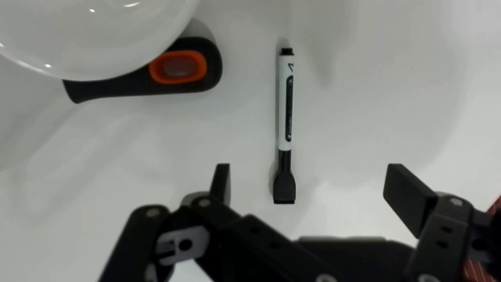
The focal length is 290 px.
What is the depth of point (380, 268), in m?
0.084
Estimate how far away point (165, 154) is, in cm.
23.2
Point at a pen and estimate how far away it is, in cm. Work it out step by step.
Location: (284, 183)
Opposite edges: (284, 48), (284, 203)
Apparent size = 203 - 48 = 155 px
Physical size ≈ 12.1 cm
Distance from the camera = focal length * physical size / apparent size = 290 * 12.1 / 155 = 22.6 cm
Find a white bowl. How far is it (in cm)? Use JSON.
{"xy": [75, 39], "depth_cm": 17.5}
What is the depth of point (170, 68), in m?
0.193
